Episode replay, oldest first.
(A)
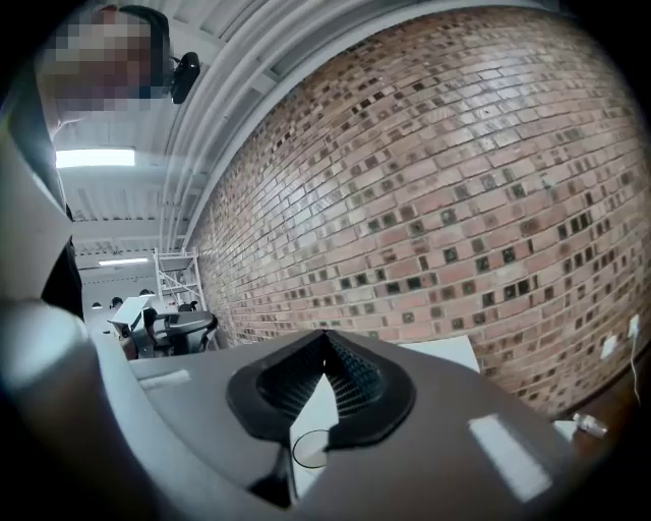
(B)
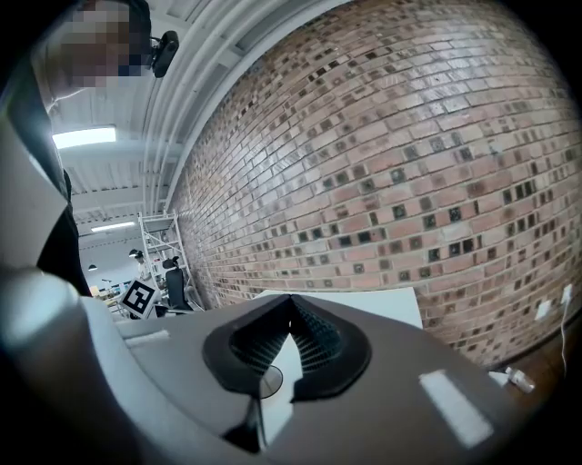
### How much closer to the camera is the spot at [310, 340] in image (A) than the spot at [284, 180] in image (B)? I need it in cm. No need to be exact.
56 cm

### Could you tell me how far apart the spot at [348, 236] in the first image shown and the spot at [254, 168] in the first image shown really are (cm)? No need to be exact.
About 90 cm

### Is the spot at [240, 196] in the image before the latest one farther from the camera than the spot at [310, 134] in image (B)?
Yes

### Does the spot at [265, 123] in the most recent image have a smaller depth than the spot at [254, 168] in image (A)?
Yes

